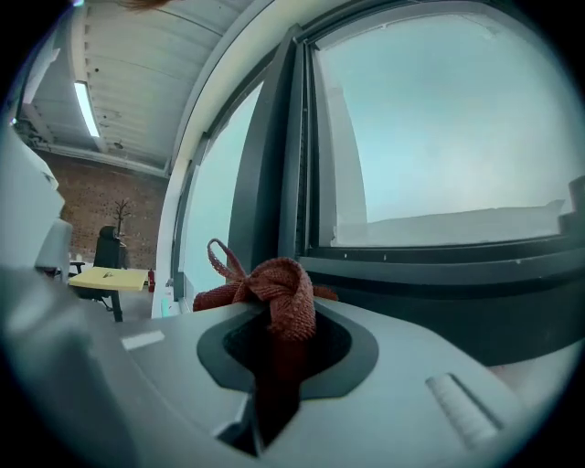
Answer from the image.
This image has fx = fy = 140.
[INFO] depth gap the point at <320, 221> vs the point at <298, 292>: 10.9 centimeters.
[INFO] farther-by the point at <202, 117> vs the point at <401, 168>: 112.2 centimeters.
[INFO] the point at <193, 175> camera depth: 144.9 centimeters.
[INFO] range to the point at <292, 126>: 19.3 centimeters.
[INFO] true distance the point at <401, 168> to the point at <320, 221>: 14.1 centimeters.
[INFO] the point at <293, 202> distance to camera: 16.3 centimeters.
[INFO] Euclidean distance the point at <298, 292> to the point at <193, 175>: 197.7 centimeters.
